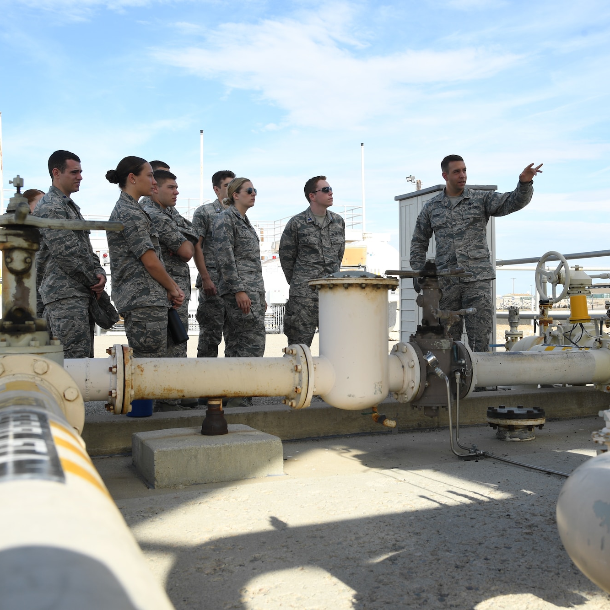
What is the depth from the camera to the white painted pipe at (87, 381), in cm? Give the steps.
Opposite edges: (64, 360), (114, 360)
True size parallel to the image plane ≈ 23.1 cm
Size in pixels = 114 - 64 = 50 px
Focal length ≈ 650 px
Distance = focal length × true size / size in pixels = 650 × 23.1 / 50 = 300.3 cm
